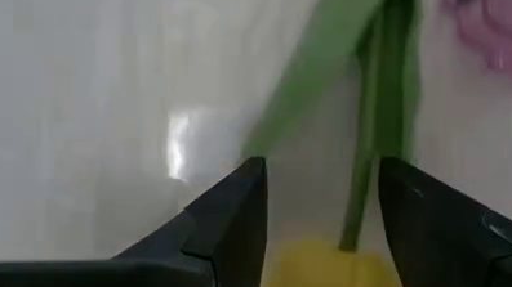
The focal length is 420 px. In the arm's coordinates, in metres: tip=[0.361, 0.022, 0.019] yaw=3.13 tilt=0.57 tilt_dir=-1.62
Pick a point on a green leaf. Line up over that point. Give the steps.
Green leaf: pixel (339, 12)
Going straight down, the gripper lands at: (318, 181)
Gap right in the picture ≈ 0.006 m
Gap up in the picture ≈ 0.051 m
Picture right, in the arm's axes = (cos(yaw), sin(yaw)) = (cos(3.13), sin(3.13)) = (-1.000, 0.012)
Picture up, in the arm's axes = (-sin(yaw), cos(yaw)) = (-0.012, -1.000)
Move = gap right × picture right + gap up × picture up = 0.006 × (-1.000, 0.012) + 0.051 × (-0.012, -1.000) = (-0.007, -0.051) m
Goal = tip + move = (0.361, 0.022) + (-0.007, -0.051) = (0.354, -0.029) m
Length of the move = √((-0.007)² + (-0.051)²) = 0.051 m
Already lined up (within 0.02 m)? 0.051 ≥ 0.02, so no
